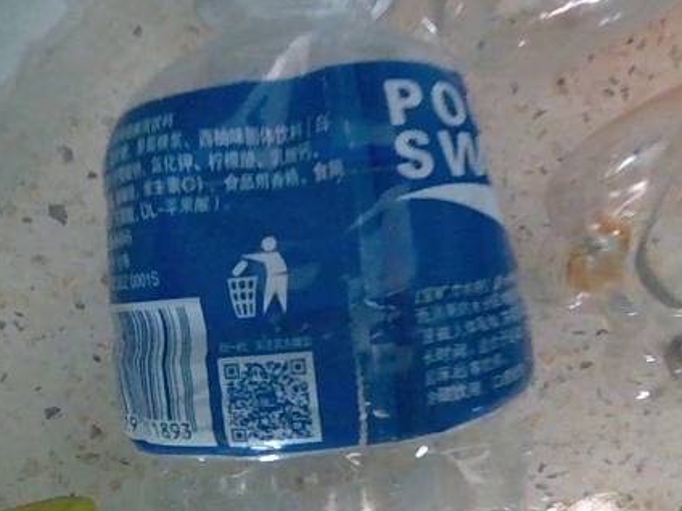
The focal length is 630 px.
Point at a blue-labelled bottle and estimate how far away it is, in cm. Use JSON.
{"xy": [324, 336], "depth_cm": 7.5}
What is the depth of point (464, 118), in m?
0.081
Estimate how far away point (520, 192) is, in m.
0.145
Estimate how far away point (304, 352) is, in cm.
7.5
